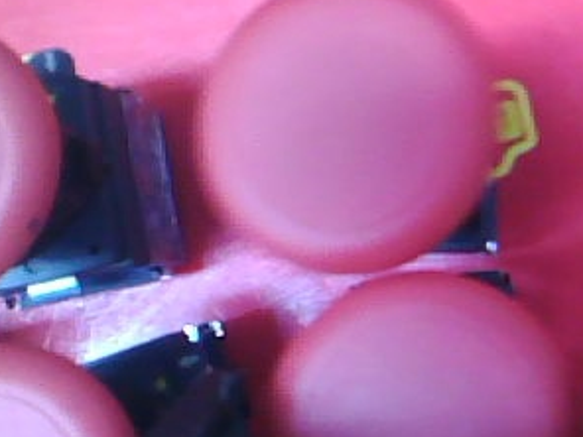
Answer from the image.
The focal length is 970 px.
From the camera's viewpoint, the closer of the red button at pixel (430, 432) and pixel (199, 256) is the red button at pixel (430, 432).
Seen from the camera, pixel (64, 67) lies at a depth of 0.164 m.
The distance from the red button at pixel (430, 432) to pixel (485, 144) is 0.036 m.
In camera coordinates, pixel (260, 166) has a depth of 0.122 m.
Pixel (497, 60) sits 0.194 m from the camera.
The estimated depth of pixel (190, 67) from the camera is 0.203 m.
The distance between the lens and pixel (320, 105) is 0.120 m.
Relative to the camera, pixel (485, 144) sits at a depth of 0.119 m.
